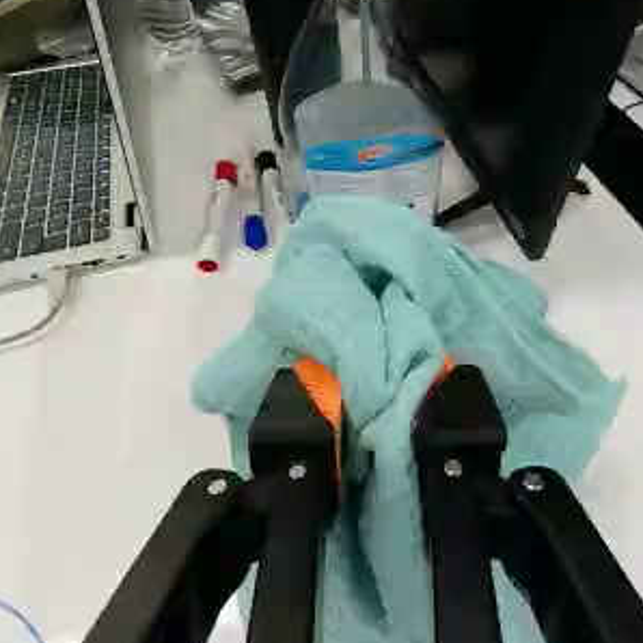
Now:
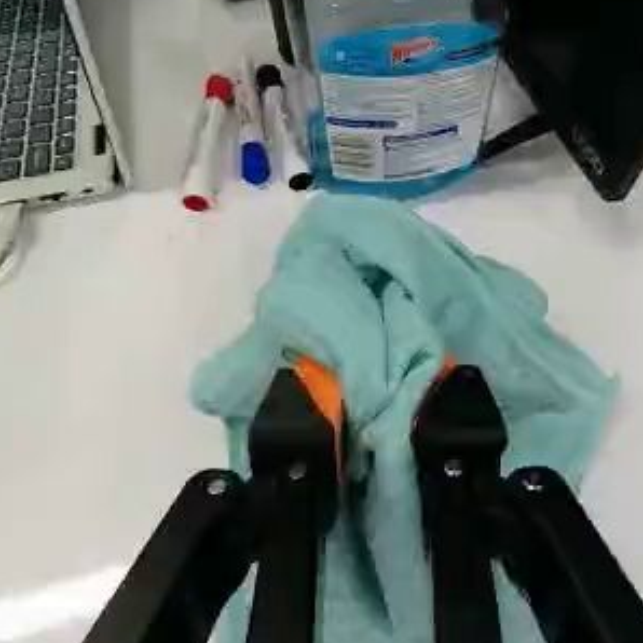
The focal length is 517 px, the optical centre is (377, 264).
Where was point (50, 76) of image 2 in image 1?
[88, 163]
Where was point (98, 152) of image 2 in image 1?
[129, 224]
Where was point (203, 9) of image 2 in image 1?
[211, 101]
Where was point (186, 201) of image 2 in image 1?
[201, 264]
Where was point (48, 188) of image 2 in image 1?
[89, 256]
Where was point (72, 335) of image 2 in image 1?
[110, 373]
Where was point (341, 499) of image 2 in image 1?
moved
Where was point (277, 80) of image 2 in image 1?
[273, 164]
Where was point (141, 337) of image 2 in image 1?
[165, 374]
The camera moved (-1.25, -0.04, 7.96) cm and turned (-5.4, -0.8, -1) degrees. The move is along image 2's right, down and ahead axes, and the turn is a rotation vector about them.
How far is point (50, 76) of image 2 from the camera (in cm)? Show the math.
In image 1: (88, 163)
Lens distortion: small
Corrected for the turn = (88, 163) rotated by (5.4, 0.8, 1) degrees = (93, 107)
Parallax in x = 93 − 50 = 43 px
Pixels from centre = 93 − 377 = -284 px
Depth = (focal length × move right − pixels from centre × move ahead) ÷ parallax = (517 × (-1.25) − (-284) × 7.96) ÷ 43 = (-646.25 − (-2260.64)) ÷ 43 = 1614.39 ÷ 43 = 37.5 cm
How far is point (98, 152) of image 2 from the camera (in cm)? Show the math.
In image 1: (129, 224)
Lens distortion: small
Corrected for the turn = (129, 224) rotated by (5.4, 0.8, 1) degrees = (136, 171)
Parallax in x = 136 − 98 = 38 px
Pixels from centre = 136 − 377 = -241 px
Depth = (focal length × move right − pixels from centre × move ahead) ÷ parallax = (517 × (-1.25) − (-241) × 7.96) ÷ 38 = (-646.25 − (-1918.36)) ÷ 38 = 1272.11 ÷ 38 = 33.5 cm
